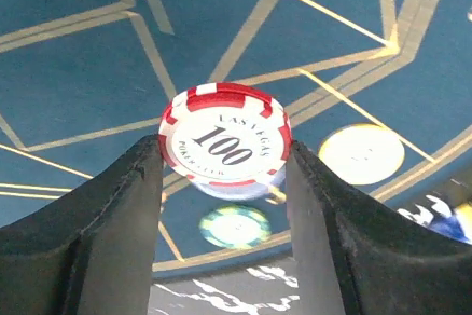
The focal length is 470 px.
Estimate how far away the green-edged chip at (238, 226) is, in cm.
28.5
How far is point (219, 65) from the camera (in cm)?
21.1
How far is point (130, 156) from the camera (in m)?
0.124
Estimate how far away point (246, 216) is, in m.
0.273
